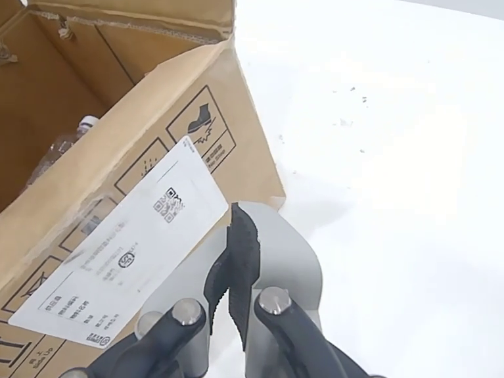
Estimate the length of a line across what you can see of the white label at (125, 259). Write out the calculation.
Physical span ≈ 12.6 cm
Edges: (54, 336), (208, 171)
Apparent span = √((208 - 54)² + (336 - 171)²) = 226 px
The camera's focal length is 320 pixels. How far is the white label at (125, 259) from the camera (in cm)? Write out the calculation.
Depth = focal length · physical span / apparent span = 320 · 12.6 / 226 = 17.8 cm
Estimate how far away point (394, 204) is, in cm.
25.5
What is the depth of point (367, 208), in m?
0.262
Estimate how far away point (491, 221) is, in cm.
22.3
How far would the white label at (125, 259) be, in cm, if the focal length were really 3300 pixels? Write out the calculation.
Depth = focal length · physical span / apparent span = 3300 · 12.6 / 226 = 184.0 cm
